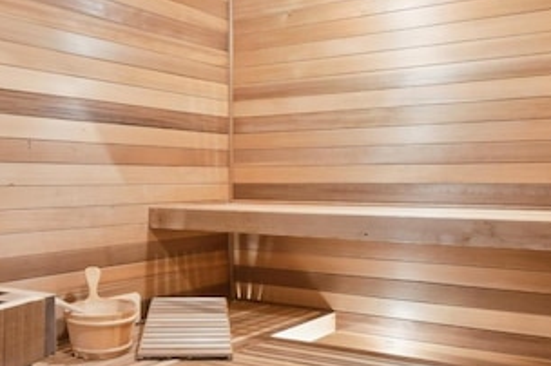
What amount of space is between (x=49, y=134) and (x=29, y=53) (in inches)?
11.8

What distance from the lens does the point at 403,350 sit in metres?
2.63

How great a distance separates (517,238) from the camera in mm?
1878

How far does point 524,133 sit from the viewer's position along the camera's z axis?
2372mm

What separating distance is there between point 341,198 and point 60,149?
1259mm

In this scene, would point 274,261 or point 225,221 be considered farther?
point 274,261

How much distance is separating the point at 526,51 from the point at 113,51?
164cm

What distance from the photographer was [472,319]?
2.51 m

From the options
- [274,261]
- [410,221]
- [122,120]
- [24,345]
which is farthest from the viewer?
[274,261]

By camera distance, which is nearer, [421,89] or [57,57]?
[57,57]

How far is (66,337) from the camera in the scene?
2.24m

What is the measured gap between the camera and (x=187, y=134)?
2.78m

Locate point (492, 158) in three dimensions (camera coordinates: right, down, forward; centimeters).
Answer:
(85, -10, 243)

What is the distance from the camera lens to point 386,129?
264 centimetres

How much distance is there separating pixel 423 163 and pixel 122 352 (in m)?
1.43

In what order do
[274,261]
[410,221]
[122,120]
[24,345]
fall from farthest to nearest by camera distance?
[274,261] > [122,120] > [410,221] > [24,345]

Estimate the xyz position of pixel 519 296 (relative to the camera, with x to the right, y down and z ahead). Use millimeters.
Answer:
(949, 440, 2439)

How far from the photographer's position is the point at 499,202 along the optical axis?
7.92ft

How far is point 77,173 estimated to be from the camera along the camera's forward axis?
223 cm

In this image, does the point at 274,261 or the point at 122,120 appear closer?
the point at 122,120

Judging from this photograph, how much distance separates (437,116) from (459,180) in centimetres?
28

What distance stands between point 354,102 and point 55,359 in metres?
1.63

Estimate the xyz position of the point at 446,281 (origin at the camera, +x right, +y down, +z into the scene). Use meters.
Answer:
(0.70, 0.41, 2.56)
